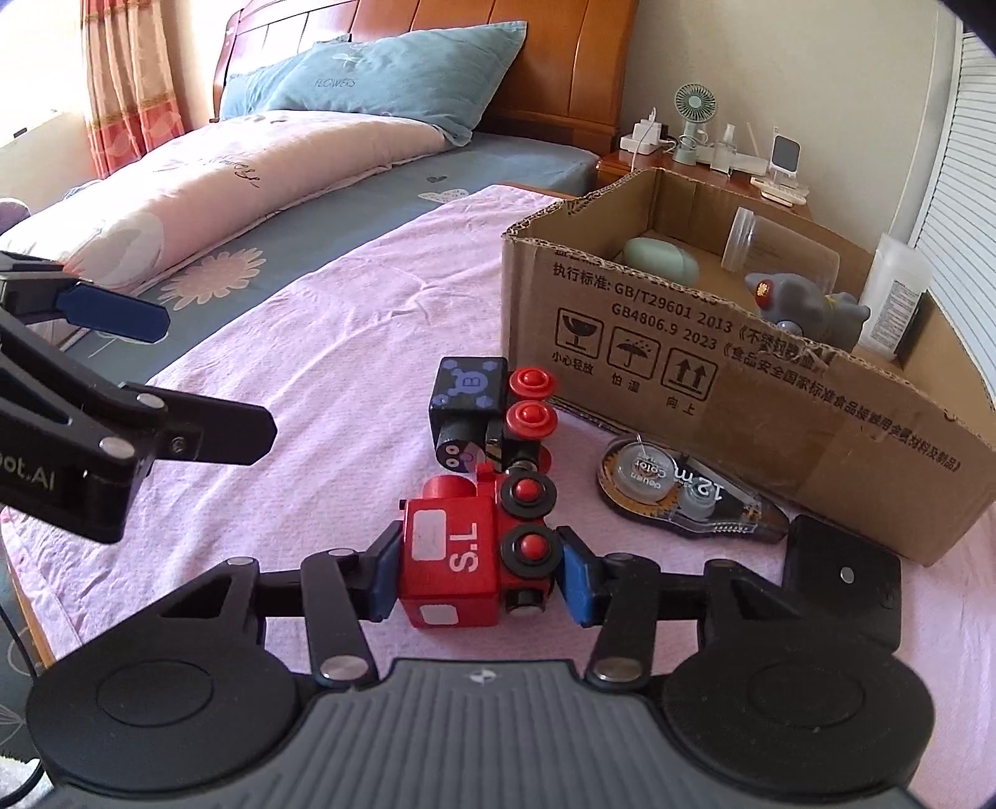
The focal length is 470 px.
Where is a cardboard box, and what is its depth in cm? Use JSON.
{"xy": [793, 400], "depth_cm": 14.6}
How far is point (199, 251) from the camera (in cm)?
51.9
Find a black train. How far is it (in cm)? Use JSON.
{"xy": [485, 411], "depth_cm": 17.7}
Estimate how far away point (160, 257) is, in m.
0.45
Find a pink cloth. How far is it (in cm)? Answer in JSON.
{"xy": [340, 355], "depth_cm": 24.5}
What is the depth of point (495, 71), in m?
0.86
